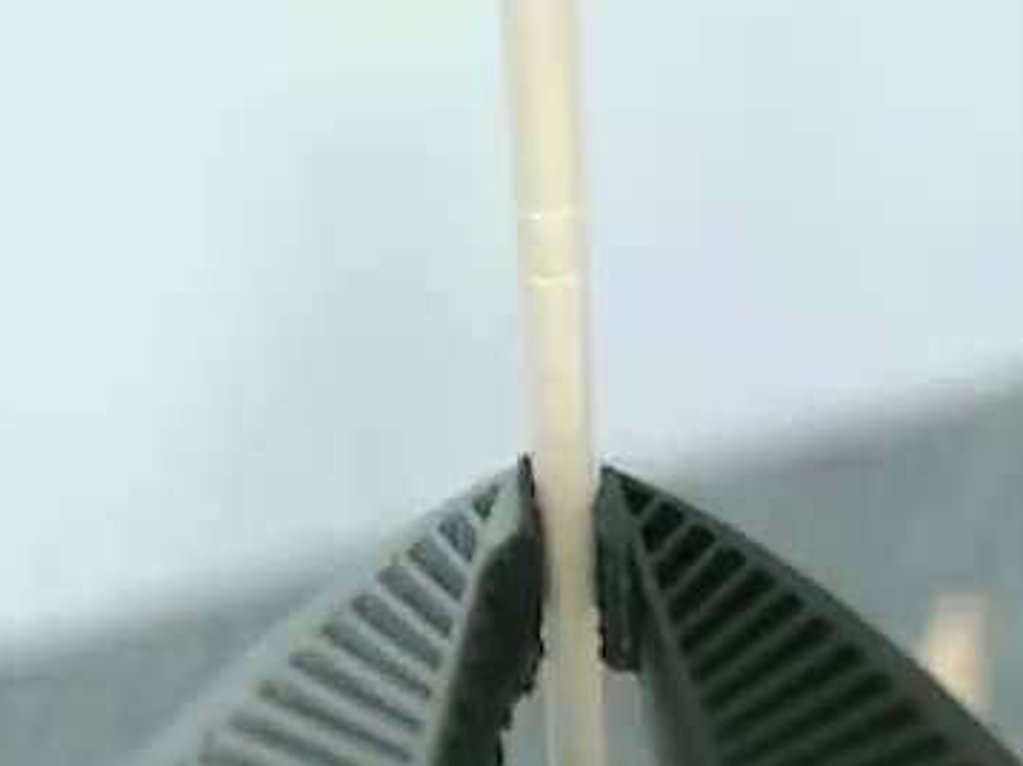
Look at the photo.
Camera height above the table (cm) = 38.7
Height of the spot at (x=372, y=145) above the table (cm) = 16.3
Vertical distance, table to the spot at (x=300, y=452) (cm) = 4.2
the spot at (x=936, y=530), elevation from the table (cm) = 0.0
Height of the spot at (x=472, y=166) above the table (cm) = 15.0
